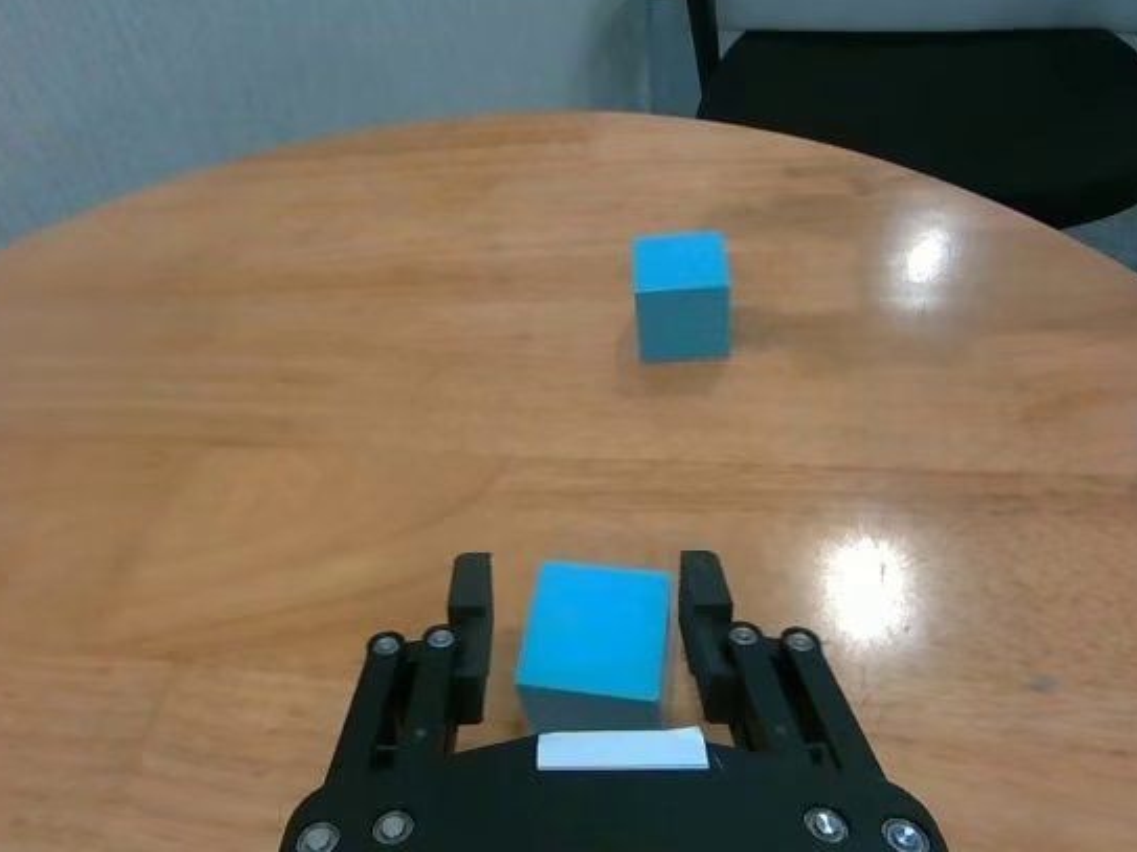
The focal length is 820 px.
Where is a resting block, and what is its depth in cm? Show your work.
Pixel: (593, 652)
Opposite edges: (523, 645), (665, 655)
Span in the image = √((665 − 523)² + (655 − 645)²) = 142 px
True span ≈ 3.0 cm
Distance = focal length × true span / span in the image = 820 × 3.0 / 142 = 17.3 cm
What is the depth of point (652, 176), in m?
0.36
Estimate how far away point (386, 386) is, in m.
0.29
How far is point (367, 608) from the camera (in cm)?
22.2
